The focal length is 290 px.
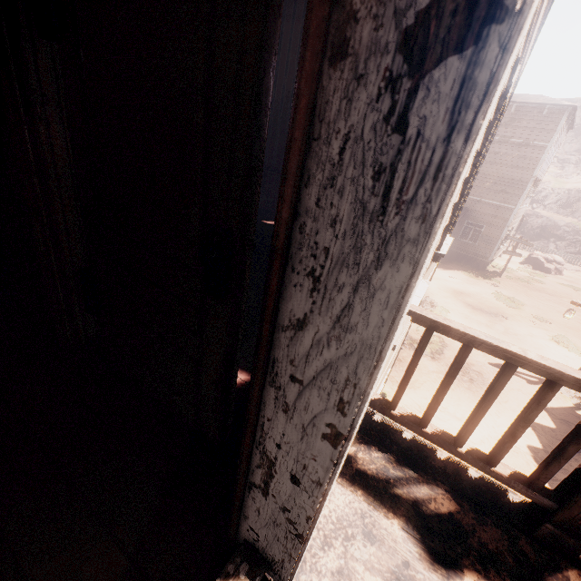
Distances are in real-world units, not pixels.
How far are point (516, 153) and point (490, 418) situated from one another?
19158mm

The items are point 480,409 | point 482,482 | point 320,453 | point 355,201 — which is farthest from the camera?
point 482,482

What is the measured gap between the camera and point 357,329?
0.60 m

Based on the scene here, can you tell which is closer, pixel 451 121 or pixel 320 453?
pixel 451 121

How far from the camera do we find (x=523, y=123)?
19062 millimetres

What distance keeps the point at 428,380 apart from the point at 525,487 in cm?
951

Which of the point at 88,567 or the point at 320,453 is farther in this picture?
the point at 88,567

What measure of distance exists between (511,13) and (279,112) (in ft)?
21.3

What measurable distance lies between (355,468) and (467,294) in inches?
764

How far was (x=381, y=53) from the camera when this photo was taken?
434 millimetres

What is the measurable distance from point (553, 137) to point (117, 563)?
26.5m

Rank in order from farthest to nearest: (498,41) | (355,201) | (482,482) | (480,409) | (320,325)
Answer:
(482,482) → (480,409) → (320,325) → (355,201) → (498,41)

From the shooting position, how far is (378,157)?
48 cm

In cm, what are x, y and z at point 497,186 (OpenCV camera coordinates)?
(1477, -740, 2069)

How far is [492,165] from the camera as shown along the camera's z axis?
20641 millimetres

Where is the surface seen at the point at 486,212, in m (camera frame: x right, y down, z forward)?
(14.49, -5.75, 21.52)

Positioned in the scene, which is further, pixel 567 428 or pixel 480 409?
pixel 567 428

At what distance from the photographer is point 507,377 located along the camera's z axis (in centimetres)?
146

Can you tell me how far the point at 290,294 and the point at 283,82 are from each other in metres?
6.47

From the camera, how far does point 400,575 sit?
1315mm

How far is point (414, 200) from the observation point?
0.47 meters

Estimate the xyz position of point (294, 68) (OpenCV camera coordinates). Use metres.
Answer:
(0.08, -4.20, 5.49)

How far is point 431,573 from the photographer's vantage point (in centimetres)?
134
